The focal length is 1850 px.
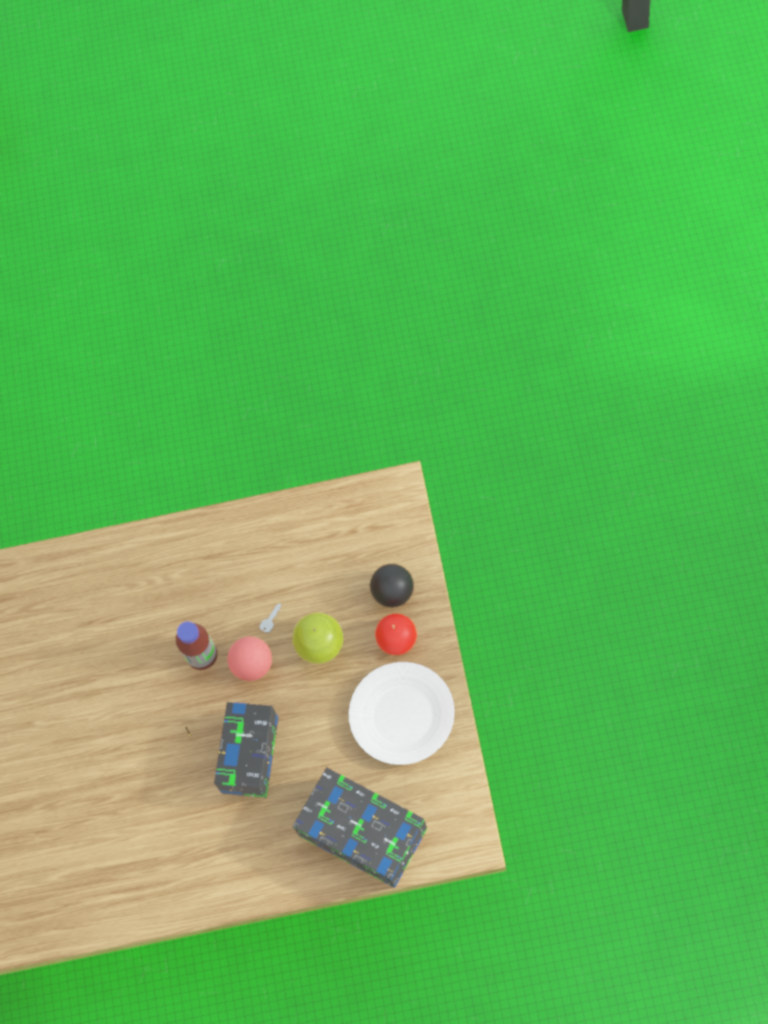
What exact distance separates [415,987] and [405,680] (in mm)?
763

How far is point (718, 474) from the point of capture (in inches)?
140.82

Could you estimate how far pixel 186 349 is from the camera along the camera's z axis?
3.801 metres

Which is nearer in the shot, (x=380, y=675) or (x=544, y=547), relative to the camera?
(x=380, y=675)

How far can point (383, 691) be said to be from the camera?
277.8 centimetres

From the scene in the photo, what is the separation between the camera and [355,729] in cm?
274.6

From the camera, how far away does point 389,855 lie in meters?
2.621

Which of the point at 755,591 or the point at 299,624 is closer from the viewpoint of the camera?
the point at 299,624

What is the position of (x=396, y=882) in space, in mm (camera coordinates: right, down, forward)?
(18, 533, 2660)

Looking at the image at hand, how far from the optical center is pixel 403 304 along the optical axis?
378.9 centimetres

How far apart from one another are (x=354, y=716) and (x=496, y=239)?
4.611 ft

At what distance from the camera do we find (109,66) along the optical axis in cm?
409.2

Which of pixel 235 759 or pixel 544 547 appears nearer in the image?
pixel 235 759

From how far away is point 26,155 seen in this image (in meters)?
4.024

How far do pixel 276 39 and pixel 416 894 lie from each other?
190.6 centimetres

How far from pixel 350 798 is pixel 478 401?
48.49 inches

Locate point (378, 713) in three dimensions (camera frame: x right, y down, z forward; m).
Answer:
(-0.008, 0.301, 2.768)

